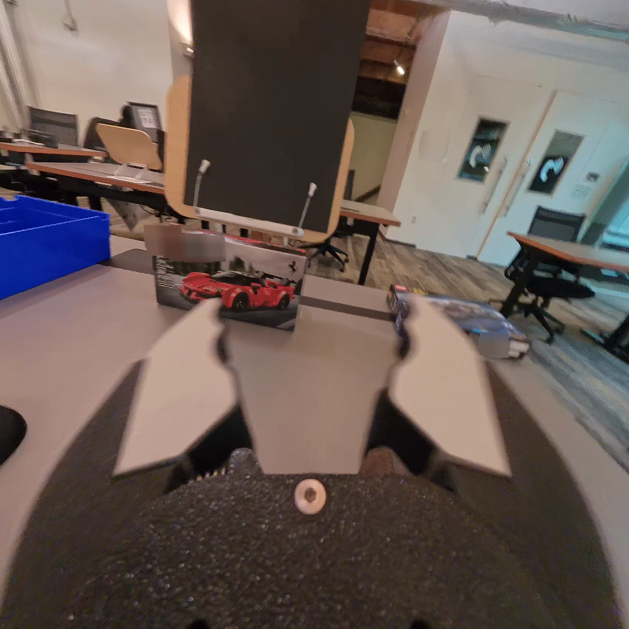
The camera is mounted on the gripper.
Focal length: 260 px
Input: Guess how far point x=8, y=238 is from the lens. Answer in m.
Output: 0.404
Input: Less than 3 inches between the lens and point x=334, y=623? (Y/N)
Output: Y.
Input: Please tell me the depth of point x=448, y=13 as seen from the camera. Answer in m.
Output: 3.393
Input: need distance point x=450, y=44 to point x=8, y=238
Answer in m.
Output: 5.106
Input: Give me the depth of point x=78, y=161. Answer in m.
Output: 2.111
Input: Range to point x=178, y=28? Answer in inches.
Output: 145.6
